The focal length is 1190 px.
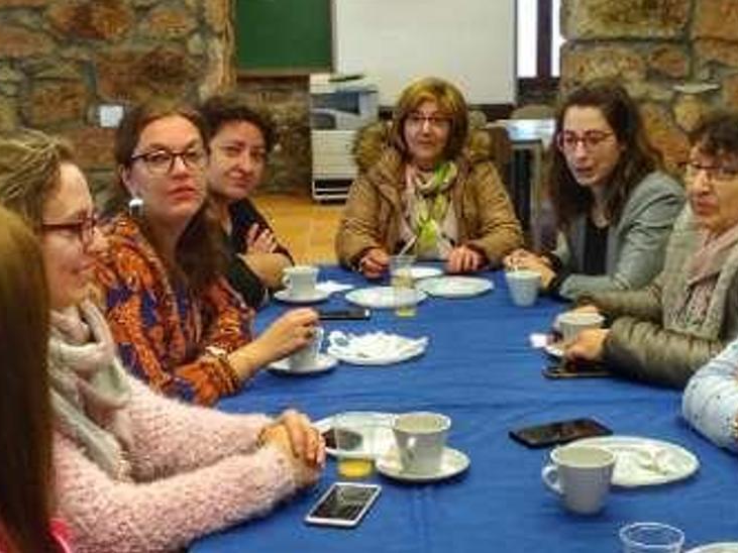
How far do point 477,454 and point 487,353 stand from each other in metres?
0.69

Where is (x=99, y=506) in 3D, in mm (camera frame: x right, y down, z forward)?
(-370, 317, 1679)

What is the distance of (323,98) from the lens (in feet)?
31.0

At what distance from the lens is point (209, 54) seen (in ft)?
15.9

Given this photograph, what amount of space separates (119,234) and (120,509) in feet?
2.74

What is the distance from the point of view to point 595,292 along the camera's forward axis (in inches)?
122

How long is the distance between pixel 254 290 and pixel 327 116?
6.36 metres

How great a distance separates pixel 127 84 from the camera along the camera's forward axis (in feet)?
15.9

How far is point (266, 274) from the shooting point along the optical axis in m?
3.48

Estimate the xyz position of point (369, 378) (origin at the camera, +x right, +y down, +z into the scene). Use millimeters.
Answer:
(1, 211, 2459)

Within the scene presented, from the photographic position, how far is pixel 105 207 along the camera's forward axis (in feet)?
8.73

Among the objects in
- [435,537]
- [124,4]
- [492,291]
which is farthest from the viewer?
[124,4]

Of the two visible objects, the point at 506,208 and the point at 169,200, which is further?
the point at 506,208

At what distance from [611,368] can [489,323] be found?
0.58 meters

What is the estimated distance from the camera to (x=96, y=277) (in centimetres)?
227

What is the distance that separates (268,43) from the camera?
964 centimetres

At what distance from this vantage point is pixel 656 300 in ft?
9.95

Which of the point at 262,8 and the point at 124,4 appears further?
the point at 262,8

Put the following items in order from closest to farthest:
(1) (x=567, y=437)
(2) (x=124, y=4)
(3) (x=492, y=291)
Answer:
(1) (x=567, y=437)
(3) (x=492, y=291)
(2) (x=124, y=4)

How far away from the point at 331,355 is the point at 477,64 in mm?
7366

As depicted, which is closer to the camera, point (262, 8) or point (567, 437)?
point (567, 437)

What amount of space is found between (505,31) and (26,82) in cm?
552

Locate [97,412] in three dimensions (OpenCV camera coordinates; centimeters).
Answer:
(-43, 21, 192)
